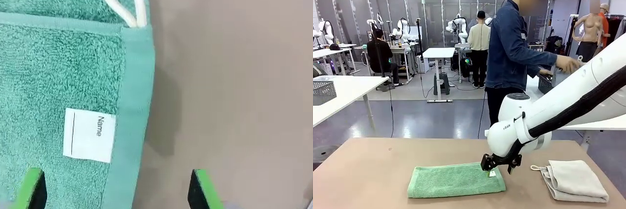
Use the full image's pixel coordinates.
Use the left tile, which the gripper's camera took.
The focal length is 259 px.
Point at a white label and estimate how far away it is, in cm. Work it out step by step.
Location: (90, 135)
Edges: (64, 132), (114, 138)
Apparent size = √((114 - 64)² + (138 - 132)²) = 50 px
Physical size ≈ 3.2 cm
Distance from the camera = focal length × physical size / apparent size = 259 × 3.2 / 50 = 16.6 cm
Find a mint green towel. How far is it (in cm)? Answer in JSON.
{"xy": [0, 97], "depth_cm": 16.0}
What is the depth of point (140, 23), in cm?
13.9
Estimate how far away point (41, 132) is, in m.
0.164
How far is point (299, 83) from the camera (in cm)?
15.1
